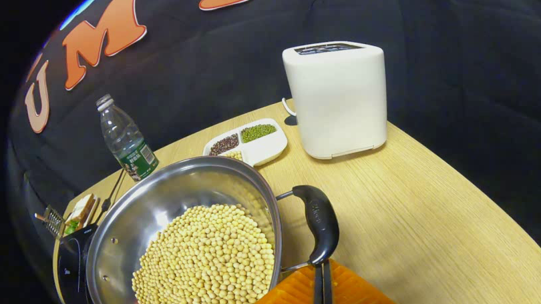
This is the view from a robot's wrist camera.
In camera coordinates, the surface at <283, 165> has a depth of 30.1 cm.
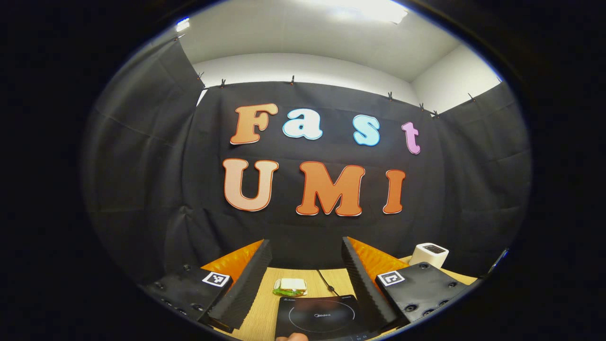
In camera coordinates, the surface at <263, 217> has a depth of 73.6 cm.
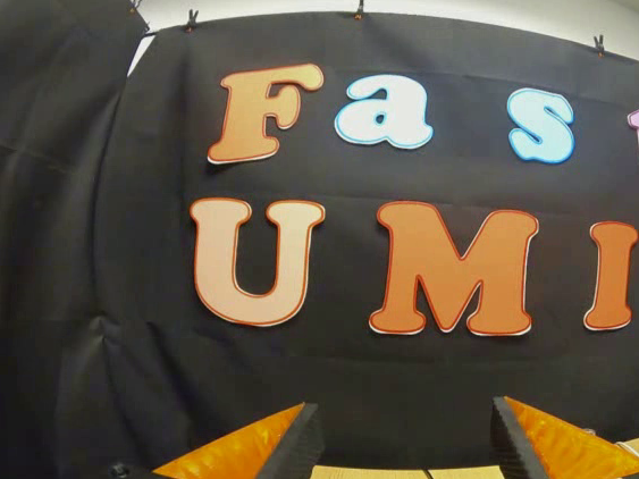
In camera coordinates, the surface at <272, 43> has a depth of 90.7 cm.
